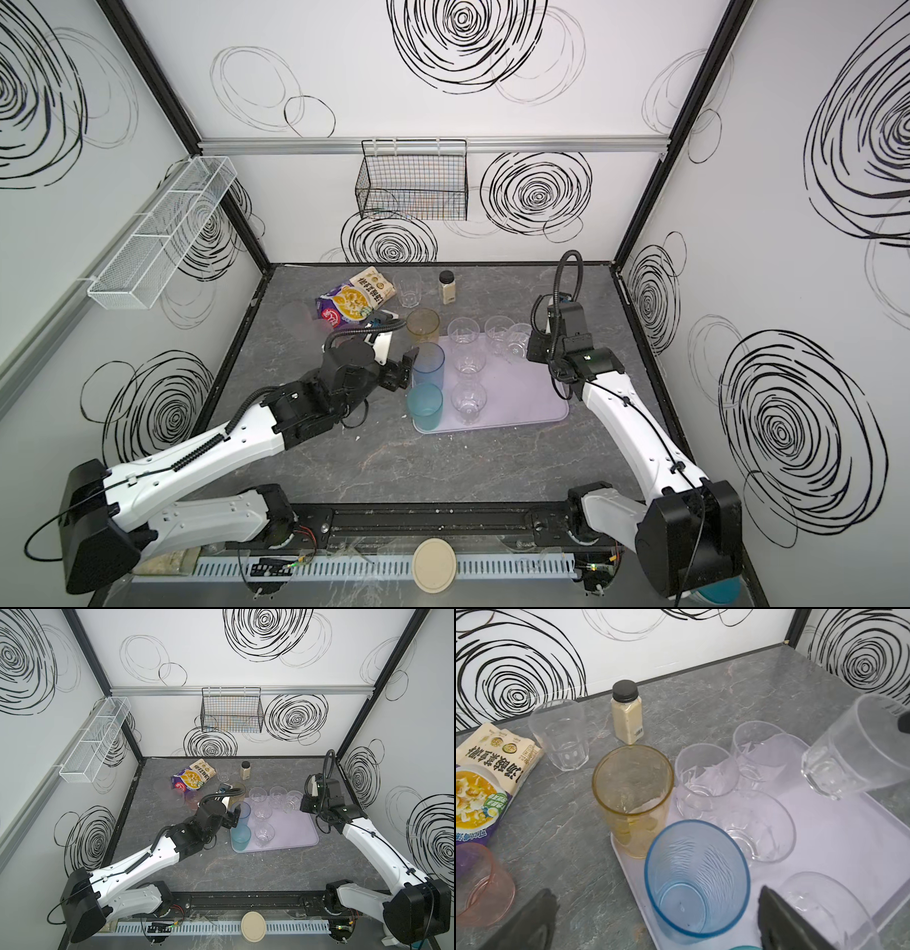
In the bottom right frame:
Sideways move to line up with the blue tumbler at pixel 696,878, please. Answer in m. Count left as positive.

-0.049

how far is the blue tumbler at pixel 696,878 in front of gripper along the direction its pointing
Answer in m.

0.145

